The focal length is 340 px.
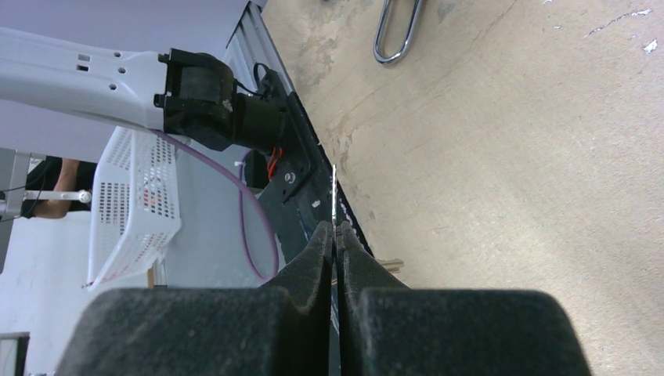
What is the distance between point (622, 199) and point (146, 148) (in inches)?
30.42

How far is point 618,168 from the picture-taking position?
184 millimetres

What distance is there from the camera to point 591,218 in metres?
0.191

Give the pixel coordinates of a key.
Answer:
(334,192)

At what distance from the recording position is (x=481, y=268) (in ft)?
0.766

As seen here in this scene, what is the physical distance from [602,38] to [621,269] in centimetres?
13.3

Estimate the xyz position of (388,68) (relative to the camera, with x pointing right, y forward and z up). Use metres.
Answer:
(0.048, 0.325, 0.120)

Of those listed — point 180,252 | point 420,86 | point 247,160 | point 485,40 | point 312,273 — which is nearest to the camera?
point 312,273

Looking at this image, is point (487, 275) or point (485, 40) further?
point (485, 40)

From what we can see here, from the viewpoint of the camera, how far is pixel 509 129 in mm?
232

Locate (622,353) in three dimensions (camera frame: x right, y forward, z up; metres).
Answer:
(0.146, 0.173, -0.083)

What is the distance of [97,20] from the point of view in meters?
0.527

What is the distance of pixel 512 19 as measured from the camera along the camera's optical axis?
0.790 ft

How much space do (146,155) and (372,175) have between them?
1.886 ft

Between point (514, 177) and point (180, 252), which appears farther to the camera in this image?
point (180, 252)

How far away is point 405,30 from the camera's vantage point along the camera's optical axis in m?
0.316

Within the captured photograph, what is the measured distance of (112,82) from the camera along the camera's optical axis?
311 millimetres

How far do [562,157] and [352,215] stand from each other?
18.3 centimetres
